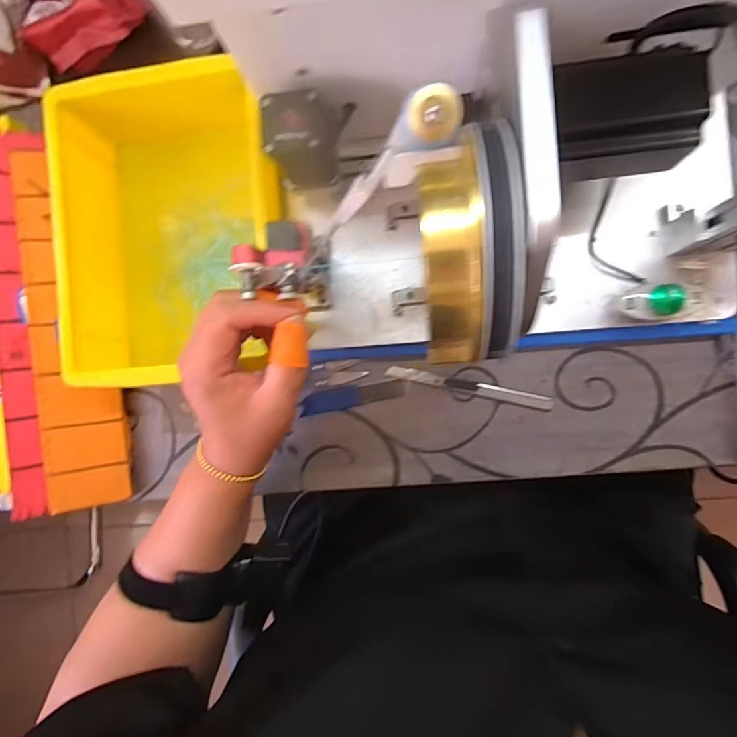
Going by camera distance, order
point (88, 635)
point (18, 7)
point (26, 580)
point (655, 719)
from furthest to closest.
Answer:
1. point (26, 580)
2. point (18, 7)
3. point (88, 635)
4. point (655, 719)

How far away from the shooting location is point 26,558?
1.46 m

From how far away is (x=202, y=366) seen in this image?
0.886 ft

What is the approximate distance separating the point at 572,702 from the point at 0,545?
5.898ft

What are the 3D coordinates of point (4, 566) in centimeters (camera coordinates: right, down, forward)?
(-116.7, 63.6, 142.6)

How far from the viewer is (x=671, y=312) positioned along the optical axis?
0.32 m

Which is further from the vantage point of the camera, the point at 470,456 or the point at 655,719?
the point at 470,456

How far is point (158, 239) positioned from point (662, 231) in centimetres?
44.9

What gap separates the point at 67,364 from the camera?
0.36m

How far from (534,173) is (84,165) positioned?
1.262 ft

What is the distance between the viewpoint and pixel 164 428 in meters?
0.43

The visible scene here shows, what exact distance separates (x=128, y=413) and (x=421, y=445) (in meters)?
0.28

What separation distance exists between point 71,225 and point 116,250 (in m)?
0.04

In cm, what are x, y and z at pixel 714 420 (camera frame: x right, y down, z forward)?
(28.1, 4.2, 36.2)

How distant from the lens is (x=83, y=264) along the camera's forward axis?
373 millimetres

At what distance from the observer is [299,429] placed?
407 millimetres

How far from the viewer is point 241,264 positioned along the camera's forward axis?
26.4cm

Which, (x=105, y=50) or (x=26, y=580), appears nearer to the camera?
(x=105, y=50)

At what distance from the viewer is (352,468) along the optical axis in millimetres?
404

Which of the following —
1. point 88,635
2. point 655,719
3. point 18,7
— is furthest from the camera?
point 18,7

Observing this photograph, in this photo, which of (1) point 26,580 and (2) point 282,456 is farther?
(1) point 26,580

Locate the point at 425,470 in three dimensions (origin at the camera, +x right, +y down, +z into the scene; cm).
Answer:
(5.0, 9.1, 39.4)

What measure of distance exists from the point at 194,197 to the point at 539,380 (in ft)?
1.28
